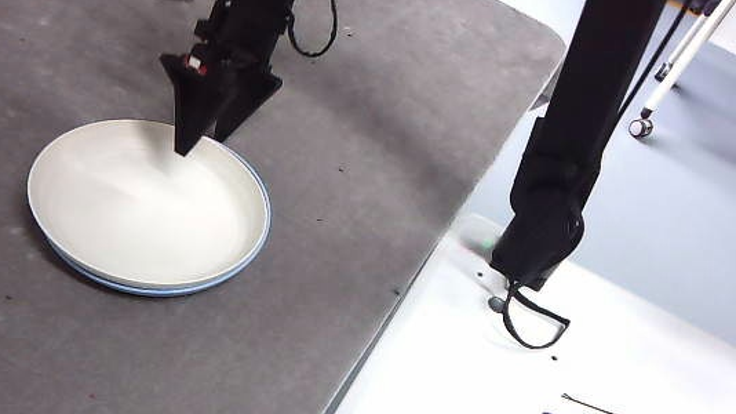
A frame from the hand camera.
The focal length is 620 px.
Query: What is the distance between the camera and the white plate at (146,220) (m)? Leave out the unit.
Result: 0.562
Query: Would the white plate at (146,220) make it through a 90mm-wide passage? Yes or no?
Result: no
